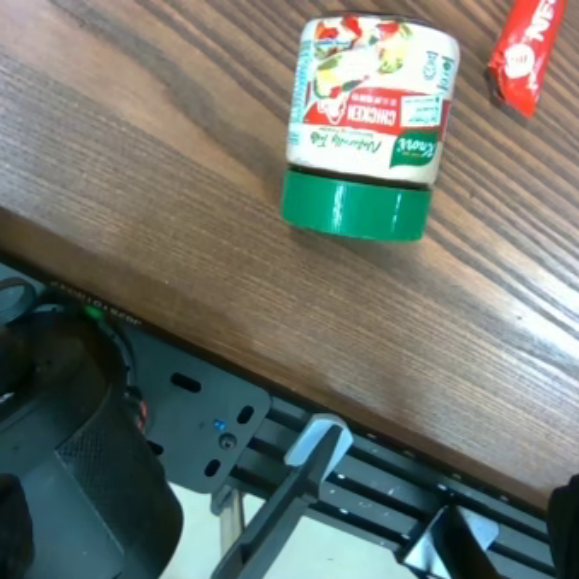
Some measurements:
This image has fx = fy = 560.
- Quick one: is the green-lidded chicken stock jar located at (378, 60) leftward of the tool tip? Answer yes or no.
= no
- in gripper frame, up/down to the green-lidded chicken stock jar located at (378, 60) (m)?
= up: 0.064
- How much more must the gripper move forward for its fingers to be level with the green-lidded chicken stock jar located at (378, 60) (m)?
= 0.156
